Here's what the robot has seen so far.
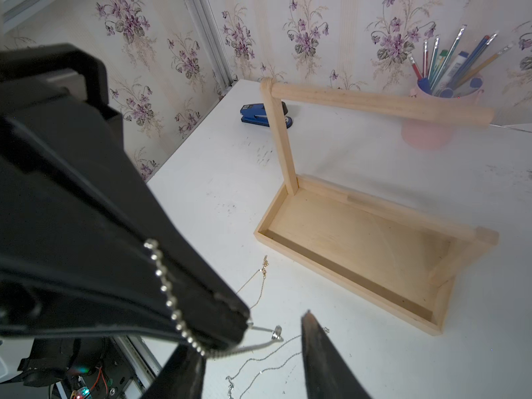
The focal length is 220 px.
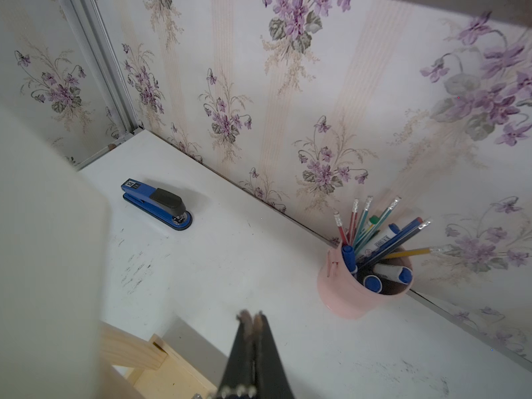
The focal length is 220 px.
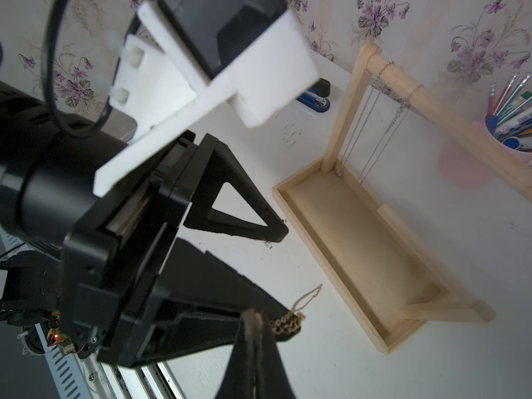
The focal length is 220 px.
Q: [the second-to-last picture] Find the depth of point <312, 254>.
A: about 429 mm
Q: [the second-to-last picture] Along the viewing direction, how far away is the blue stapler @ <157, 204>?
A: about 398 mm
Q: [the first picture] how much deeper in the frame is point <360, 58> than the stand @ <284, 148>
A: about 163 mm
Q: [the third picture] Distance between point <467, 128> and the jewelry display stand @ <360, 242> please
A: about 248 mm
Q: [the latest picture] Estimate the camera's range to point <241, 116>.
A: about 76 mm
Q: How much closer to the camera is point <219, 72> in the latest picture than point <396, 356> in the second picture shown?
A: 280 mm
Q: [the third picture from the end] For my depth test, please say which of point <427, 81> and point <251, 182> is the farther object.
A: point <251, 182>
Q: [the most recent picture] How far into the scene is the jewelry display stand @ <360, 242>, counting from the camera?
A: about 429 mm
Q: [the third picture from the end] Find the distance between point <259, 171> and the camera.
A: about 556 mm
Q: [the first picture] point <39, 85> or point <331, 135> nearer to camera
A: point <39, 85>
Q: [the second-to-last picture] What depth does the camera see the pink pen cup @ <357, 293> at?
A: about 298 mm
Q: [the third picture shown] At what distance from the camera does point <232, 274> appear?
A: about 94 mm
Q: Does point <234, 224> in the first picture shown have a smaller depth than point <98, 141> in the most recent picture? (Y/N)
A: N
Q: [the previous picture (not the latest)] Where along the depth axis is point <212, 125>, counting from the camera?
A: about 456 mm
